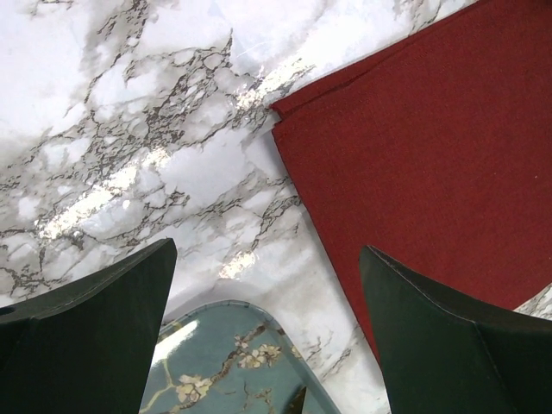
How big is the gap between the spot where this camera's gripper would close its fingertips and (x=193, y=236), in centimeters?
9.7

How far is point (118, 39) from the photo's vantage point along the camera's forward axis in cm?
20.0

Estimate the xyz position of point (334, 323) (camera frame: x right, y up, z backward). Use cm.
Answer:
(4.5, -9.0, -27.0)

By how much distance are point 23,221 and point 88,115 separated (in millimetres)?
76

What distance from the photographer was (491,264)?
29.1cm

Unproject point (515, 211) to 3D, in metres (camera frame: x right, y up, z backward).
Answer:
(0.205, -0.001, -0.288)

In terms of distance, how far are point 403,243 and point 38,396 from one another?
24.8cm

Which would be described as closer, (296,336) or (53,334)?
(53,334)

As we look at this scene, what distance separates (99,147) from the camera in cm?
20.7

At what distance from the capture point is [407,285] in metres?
0.096

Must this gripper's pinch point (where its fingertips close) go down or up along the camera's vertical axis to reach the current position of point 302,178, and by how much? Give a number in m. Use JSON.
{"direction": "up", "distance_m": 0.041}

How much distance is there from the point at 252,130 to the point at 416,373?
0.179 m

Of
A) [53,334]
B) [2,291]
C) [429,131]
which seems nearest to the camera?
[53,334]

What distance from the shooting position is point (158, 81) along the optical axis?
0.209 m

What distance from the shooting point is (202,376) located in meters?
0.245

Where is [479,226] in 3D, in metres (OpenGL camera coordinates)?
(0.170, -0.013, -0.282)

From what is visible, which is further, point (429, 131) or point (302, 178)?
point (429, 131)

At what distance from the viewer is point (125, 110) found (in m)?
0.207

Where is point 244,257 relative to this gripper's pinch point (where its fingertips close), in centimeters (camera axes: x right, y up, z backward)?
(-1.8, -1.4, -9.3)

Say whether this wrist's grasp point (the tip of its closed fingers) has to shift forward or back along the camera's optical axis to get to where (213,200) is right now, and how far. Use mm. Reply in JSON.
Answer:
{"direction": "forward", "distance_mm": 81}

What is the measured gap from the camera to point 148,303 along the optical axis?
0.399 ft

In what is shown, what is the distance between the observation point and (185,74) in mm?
212

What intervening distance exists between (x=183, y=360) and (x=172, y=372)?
0.011m

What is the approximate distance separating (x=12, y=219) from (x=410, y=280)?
8.89 inches

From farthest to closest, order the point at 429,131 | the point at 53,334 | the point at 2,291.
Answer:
the point at 429,131, the point at 2,291, the point at 53,334

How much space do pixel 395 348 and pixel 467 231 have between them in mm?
217
